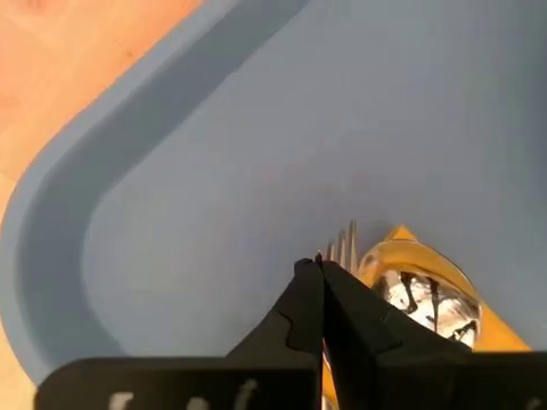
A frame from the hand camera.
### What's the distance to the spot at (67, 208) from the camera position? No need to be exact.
Measured from the camera, the spot at (67, 208) is 146 mm away.

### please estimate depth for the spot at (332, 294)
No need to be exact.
Along the camera's viewing axis, the spot at (332, 294) is 84 mm out.

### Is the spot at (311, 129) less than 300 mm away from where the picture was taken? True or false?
true

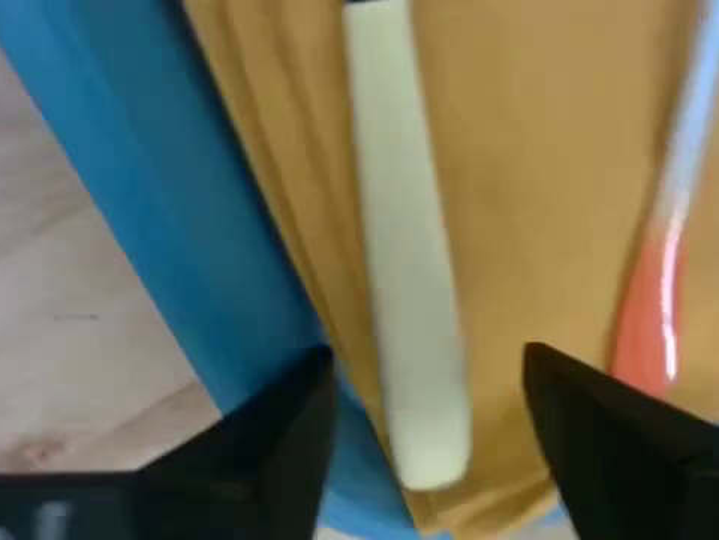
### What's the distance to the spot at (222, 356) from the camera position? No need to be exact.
Measured from the camera, the spot at (222, 356) is 93 mm away.

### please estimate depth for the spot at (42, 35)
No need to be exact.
Along the camera's viewing axis, the spot at (42, 35) is 64 mm out.

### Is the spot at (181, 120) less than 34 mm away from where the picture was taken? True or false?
false

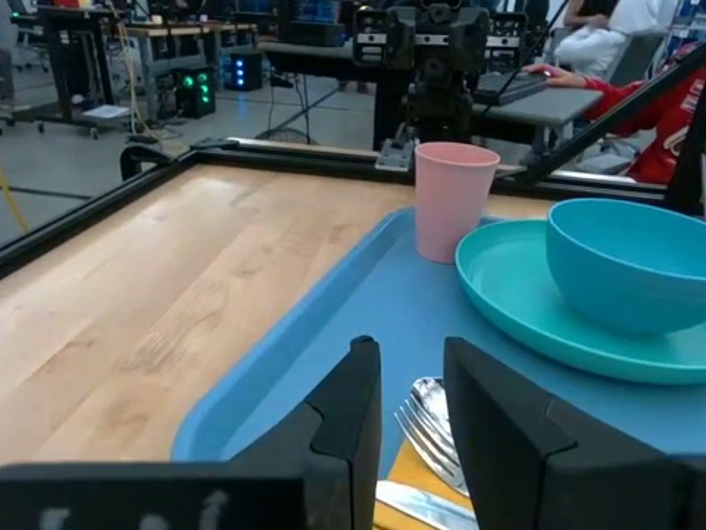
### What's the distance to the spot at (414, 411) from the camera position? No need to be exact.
Measured from the camera, the spot at (414, 411) is 275 mm away.

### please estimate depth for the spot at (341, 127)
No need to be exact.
Along the camera's viewing axis, the spot at (341, 127) is 3391 mm out.

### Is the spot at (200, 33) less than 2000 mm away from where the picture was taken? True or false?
false

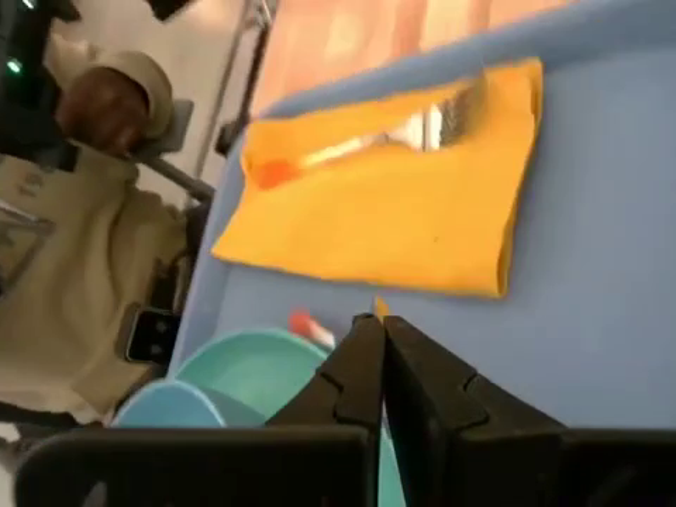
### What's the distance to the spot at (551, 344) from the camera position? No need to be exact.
Measured from the camera, the spot at (551, 344) is 200 mm away.

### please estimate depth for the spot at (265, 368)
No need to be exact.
Along the camera's viewing axis, the spot at (265, 368) is 284 mm out.

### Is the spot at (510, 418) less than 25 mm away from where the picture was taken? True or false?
false

